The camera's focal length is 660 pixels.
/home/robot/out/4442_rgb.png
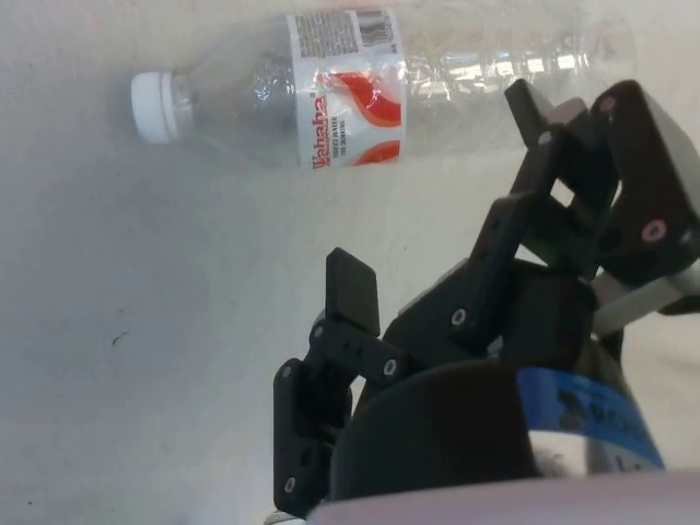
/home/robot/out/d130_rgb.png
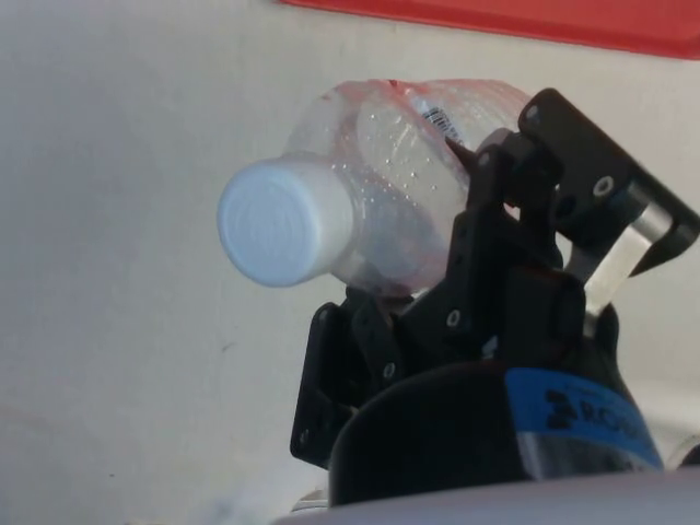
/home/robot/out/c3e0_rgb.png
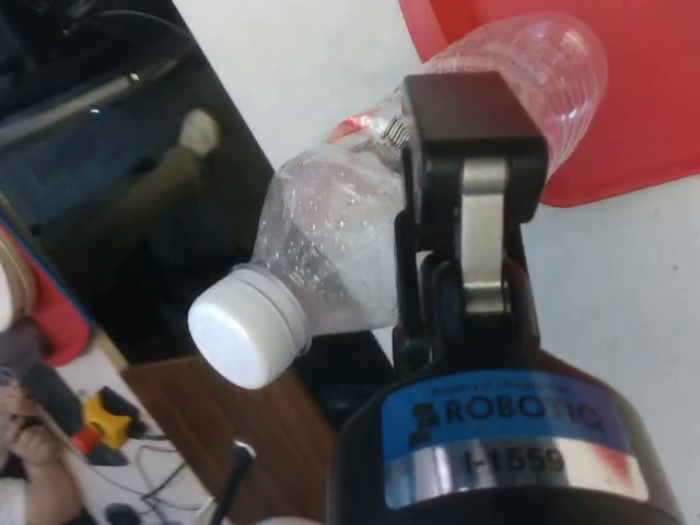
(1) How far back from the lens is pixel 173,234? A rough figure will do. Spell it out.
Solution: two hundred seven centimetres
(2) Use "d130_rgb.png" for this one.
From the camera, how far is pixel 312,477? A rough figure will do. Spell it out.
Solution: seventy-five centimetres
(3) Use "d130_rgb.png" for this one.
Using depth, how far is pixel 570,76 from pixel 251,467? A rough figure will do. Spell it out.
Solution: fifty centimetres
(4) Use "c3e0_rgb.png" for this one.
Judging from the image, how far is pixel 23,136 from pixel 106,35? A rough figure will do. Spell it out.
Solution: twenty-eight centimetres
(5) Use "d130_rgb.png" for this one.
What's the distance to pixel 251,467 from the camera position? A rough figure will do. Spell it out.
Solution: seventy-two centimetres
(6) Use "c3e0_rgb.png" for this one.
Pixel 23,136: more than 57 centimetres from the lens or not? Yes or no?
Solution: yes
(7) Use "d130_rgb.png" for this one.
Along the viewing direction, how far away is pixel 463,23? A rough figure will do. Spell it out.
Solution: forty-five centimetres
